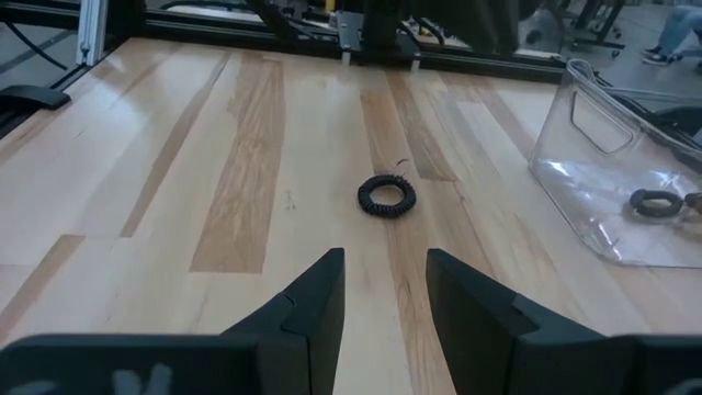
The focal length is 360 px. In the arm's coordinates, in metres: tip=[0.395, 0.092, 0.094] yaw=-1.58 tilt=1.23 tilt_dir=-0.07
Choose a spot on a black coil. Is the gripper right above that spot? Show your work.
Black coil: at (381, 210)
Where the gripper would land: below the image
Gap right in the image ≈ 0.027 m
Gap up in the image ≈ 0.142 m
Image right, in the arm's axes = (cos(yaw), sin(yaw)) = (cos(-1.58), sin(-1.58)) = (-0.009, -1.000)
Image up, in the arm's axes = (-sin(yaw), cos(yaw)) = (1.000, -0.009)
Move = gap right × image right + gap up × image up = 0.027 × (-0.009, -1.000) + 0.142 × (1.000, -0.009) = (0.142, -0.028) m
Target = tip + move = (0.395, 0.092) + (0.142, -0.028) = (0.537, 0.064) m
Length of the move = √(0.142² + (-0.028)²) = 0.145 m
Lined up (within 0.02 m)? 0.145 ≥ 0.02, so no
